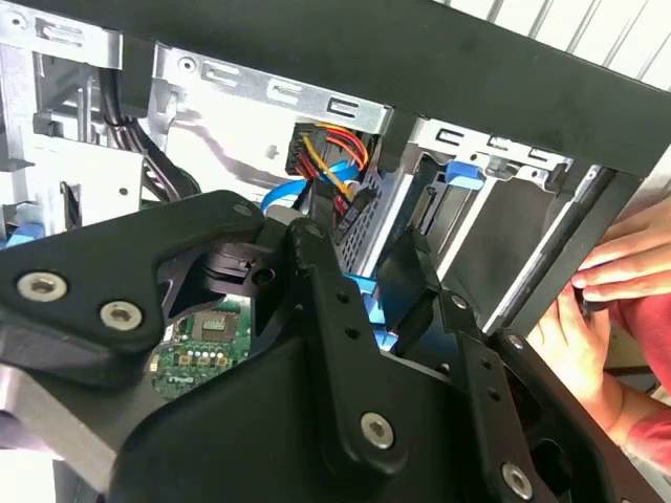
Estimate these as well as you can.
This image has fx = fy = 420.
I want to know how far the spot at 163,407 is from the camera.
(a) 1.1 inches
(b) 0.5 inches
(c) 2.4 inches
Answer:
c
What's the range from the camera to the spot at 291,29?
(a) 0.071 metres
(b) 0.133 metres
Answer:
b
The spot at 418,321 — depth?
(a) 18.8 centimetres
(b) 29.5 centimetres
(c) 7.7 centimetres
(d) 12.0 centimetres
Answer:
d
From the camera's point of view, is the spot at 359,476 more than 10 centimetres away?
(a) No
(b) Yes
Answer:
a
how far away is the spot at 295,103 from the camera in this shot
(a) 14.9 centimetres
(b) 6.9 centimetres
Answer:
a
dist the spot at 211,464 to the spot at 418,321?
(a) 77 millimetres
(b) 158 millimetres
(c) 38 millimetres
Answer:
a
